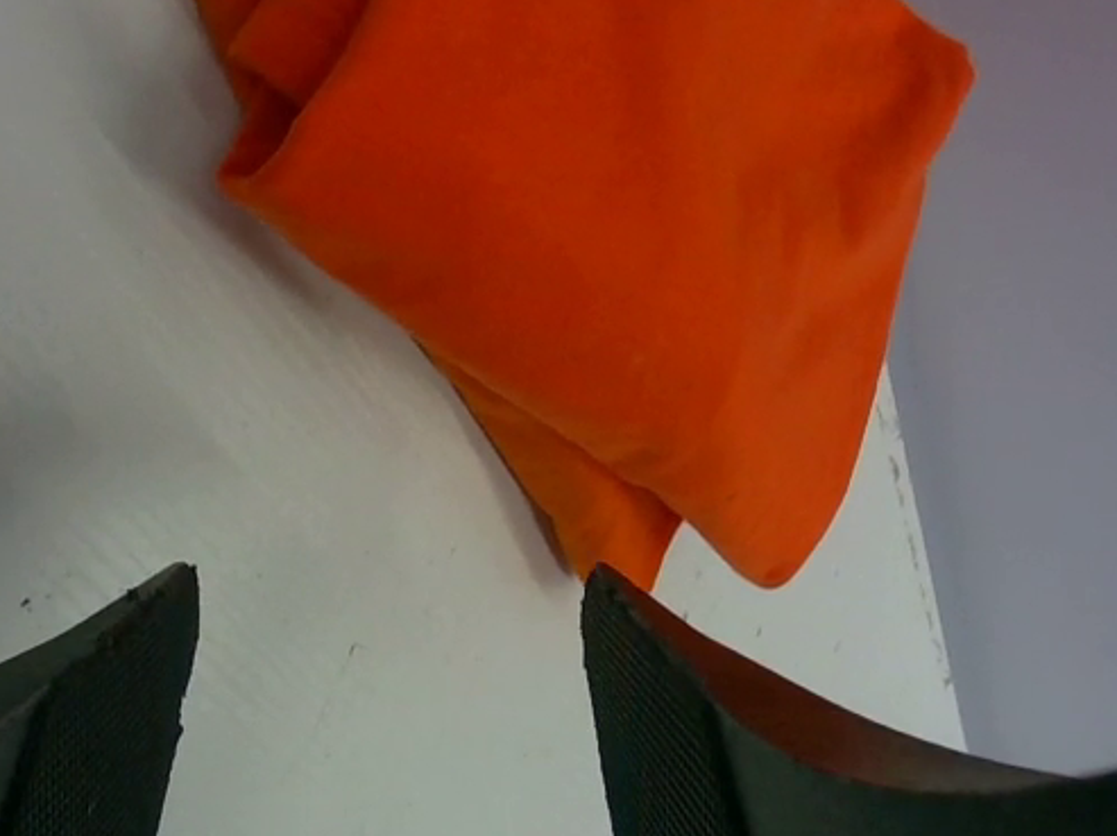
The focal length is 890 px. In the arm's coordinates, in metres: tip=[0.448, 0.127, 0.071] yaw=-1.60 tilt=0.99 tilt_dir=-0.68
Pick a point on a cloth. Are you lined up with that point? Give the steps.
Cloth: pixel (619, 166)
Spot straight below the gripper: (198, 572)
Offset right in the image ≈ 0.072 m
Offset up in the image ≈ 0.088 m
Image right, in the arm's axes = (cos(yaw), sin(yaw)) = (cos(-1.60), sin(-1.60)) = (-0.029, -1.000)
Image up, in the arm's axes = (-sin(yaw), cos(yaw)) = (1.000, -0.029)
Move = offset right × image right + offset up × image up = 0.072 × (-0.029, -1.000) + 0.088 × (1.000, -0.029) = (0.086, -0.075) m
New position = tip + move = (0.448, 0.127) + (0.086, -0.075) = (0.534, 0.052) m
Distance to move = √(0.086² + (-0.075)²) = 0.114 m
Lined up (within 0.02 m)? 0.114 ≥ 0.02, so no
